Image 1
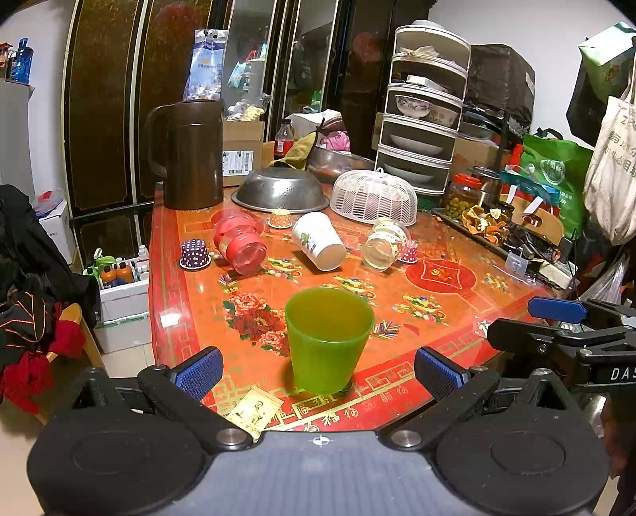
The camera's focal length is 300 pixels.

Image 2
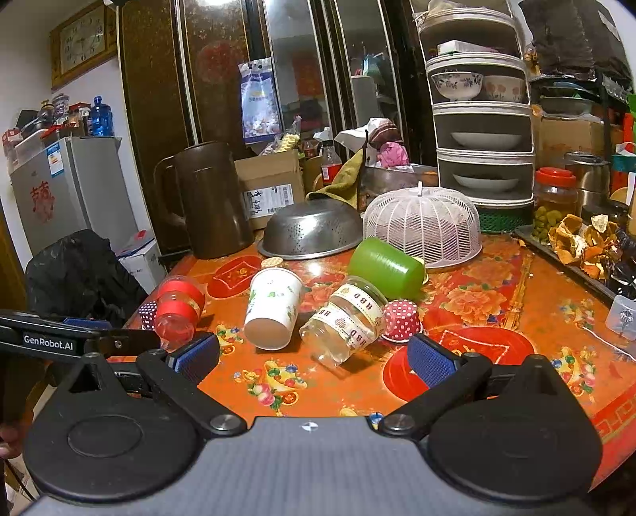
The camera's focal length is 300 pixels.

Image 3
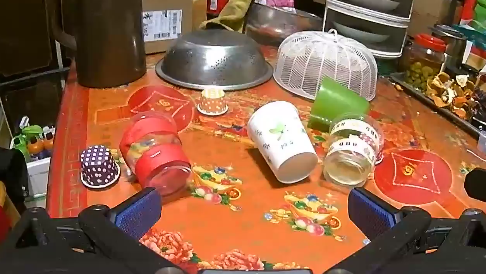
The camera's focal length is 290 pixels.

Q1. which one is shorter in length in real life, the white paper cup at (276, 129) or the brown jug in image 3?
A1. The white paper cup.

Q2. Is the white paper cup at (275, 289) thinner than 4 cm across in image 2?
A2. No.

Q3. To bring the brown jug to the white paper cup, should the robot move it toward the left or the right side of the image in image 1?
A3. Right.

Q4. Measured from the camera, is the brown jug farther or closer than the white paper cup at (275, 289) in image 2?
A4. Farther.

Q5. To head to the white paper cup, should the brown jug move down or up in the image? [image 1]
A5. Down.

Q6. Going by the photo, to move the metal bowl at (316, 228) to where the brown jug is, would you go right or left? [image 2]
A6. Left.

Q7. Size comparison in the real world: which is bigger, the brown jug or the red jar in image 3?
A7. The brown jug.

